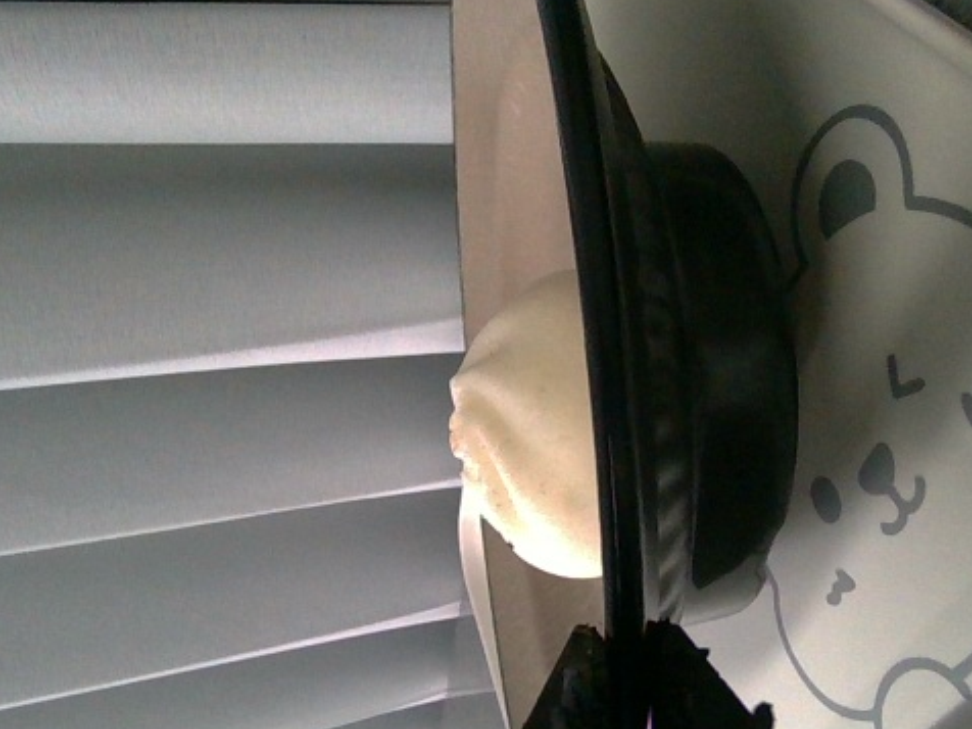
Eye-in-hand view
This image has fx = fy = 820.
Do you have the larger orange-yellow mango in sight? No
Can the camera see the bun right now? Yes
